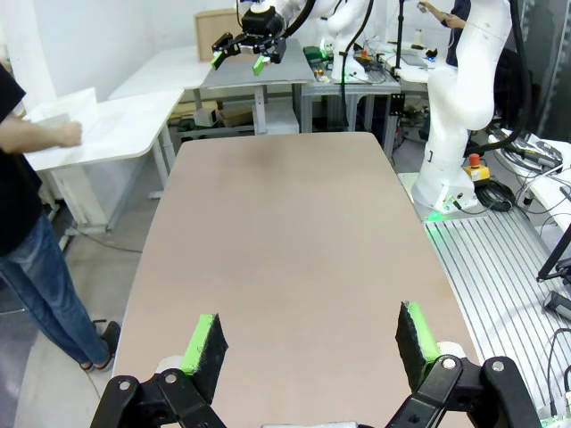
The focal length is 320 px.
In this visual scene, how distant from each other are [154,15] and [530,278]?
11.670ft

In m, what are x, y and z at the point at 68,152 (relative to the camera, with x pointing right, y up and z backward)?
(-0.833, 0.256, -1.020)

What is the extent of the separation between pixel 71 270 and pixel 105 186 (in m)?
0.61

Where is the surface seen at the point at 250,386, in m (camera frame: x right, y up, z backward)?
(-0.053, -0.244, -0.430)

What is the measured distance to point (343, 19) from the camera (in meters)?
1.64

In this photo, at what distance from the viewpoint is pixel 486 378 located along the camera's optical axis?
7.8cm

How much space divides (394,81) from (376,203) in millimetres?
1464

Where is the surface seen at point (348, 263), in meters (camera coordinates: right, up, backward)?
(0.116, -0.082, -0.599)

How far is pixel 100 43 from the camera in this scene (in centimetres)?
177.1

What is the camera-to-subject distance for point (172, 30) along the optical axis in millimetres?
2767

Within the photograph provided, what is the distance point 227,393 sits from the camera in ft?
1.38

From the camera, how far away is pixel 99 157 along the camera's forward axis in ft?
3.19

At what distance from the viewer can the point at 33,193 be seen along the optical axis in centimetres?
75.3

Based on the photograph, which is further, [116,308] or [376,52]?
[376,52]

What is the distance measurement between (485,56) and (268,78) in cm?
132.9

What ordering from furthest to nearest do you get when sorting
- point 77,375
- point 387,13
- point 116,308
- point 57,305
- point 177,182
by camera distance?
1. point 387,13
2. point 116,308
3. point 77,375
4. point 57,305
5. point 177,182

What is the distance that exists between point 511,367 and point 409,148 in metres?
2.80

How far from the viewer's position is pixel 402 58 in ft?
6.73

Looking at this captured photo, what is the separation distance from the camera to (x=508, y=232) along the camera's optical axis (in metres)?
0.83

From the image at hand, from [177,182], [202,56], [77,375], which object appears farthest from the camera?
[202,56]

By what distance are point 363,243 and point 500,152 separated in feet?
2.45

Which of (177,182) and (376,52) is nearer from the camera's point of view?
(177,182)
